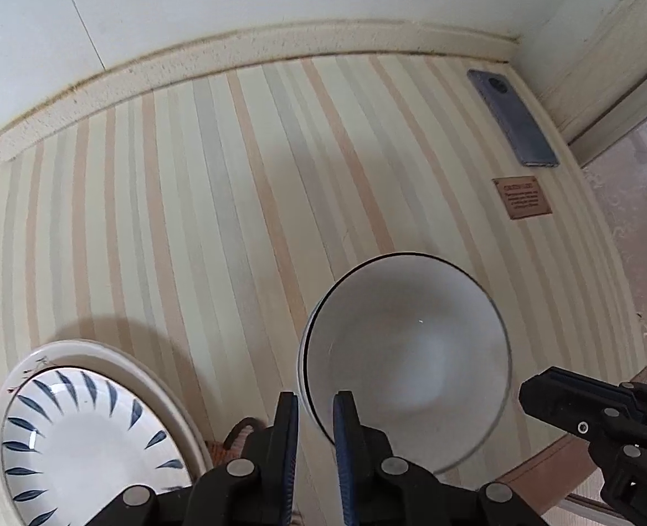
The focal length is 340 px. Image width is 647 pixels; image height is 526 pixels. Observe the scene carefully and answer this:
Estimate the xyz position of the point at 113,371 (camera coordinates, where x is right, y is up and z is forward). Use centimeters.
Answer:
(-15.9, -7.7, 21.1)

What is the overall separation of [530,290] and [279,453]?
34.3 cm

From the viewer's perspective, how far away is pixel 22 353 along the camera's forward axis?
0.229 m

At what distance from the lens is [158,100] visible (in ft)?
1.062

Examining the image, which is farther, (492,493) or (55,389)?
(55,389)

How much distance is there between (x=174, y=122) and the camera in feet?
1.042

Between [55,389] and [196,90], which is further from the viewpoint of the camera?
[196,90]

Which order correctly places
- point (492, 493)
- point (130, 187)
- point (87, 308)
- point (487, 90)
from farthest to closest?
point (487, 90) > point (130, 187) > point (87, 308) > point (492, 493)

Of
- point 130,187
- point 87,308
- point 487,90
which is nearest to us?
point 87,308

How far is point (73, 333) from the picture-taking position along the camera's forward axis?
0.244 meters

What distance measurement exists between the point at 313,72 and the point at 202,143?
0.520 ft

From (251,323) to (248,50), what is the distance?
1.025ft

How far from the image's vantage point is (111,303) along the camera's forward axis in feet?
0.853

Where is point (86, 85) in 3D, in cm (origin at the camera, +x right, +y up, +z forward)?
(-26.7, 22.1, 28.3)

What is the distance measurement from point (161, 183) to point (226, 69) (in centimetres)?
16.8

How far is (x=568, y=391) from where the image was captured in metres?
0.105

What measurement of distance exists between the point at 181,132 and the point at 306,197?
0.152m

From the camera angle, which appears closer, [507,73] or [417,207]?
[417,207]

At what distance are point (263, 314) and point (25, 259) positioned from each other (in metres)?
0.272

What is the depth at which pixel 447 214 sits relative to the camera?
12.96 inches

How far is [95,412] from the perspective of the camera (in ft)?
0.650

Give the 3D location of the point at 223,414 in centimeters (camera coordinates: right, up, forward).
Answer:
(-8.1, -12.1, 24.6)

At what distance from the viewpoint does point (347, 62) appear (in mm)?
371
